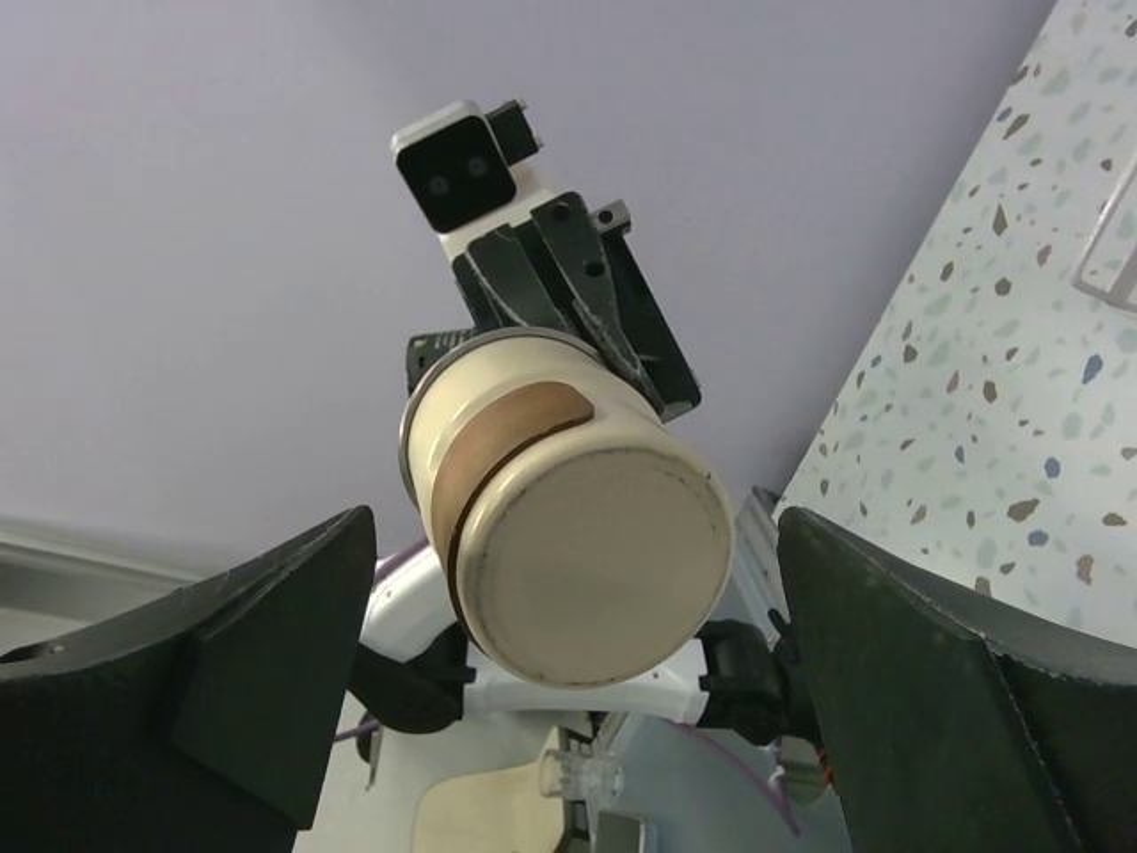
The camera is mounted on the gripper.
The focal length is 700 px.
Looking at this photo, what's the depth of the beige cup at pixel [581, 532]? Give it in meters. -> 0.146 m
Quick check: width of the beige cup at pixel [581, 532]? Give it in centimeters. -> 5.9 cm
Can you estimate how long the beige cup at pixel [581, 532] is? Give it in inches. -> 4.1 in
